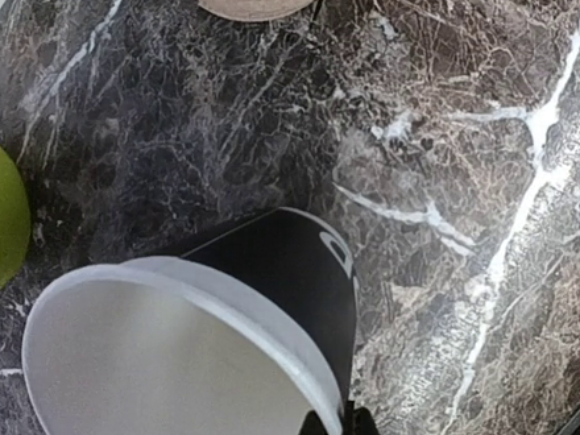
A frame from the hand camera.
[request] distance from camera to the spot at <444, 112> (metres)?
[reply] Approx. 0.188 metres
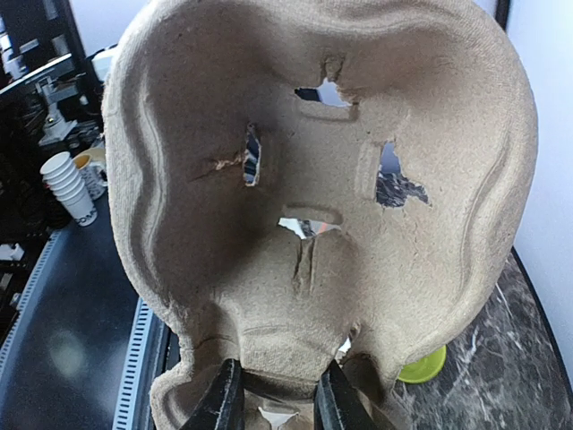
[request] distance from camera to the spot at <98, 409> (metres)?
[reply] Approx. 0.402 metres
